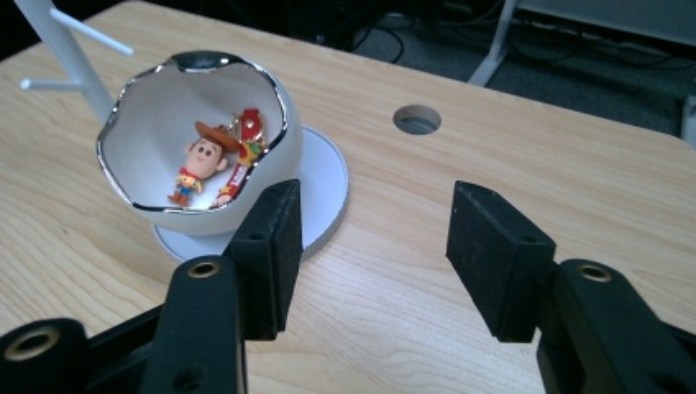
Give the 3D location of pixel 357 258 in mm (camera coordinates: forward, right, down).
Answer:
(274, 7, 47)

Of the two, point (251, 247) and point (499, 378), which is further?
point (499, 378)

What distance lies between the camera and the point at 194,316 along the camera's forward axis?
0.186 ft

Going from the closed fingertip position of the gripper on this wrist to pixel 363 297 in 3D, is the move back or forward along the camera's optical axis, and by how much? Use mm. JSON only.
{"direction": "forward", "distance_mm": 141}

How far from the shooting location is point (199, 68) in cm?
23.4

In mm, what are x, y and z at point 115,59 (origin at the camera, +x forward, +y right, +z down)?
(473, -310, -183)

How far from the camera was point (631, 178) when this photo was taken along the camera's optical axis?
31.4cm

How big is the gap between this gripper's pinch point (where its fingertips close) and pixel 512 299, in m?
0.048

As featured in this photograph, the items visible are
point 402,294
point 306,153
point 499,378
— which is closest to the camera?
point 499,378

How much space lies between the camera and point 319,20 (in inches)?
60.65

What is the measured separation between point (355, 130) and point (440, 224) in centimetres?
13.5

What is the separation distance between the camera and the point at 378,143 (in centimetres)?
35.2

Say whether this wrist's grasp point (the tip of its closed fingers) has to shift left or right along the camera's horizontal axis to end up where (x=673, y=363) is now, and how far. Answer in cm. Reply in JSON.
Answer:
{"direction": "right", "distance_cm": 3.6}

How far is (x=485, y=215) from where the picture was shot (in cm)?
8.5

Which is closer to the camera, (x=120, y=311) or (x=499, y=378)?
(x=499, y=378)

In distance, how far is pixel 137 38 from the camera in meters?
0.505

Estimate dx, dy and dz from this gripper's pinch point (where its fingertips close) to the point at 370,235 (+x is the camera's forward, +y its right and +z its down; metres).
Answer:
(0.173, 0.009, 0.025)

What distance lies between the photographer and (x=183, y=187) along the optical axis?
284 millimetres

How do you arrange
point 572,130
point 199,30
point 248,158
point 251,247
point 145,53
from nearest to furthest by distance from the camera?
point 251,247, point 248,158, point 572,130, point 145,53, point 199,30

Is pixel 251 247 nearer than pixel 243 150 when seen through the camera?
Yes

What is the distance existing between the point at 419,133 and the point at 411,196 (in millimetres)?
91

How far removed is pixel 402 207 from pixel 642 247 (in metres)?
0.184

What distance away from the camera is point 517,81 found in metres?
1.499

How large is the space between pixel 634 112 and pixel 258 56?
1.522 meters

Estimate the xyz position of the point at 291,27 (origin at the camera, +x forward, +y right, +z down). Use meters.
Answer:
(1.594, -0.251, -0.761)

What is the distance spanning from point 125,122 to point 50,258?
0.432 feet

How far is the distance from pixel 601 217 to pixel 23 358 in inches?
13.72
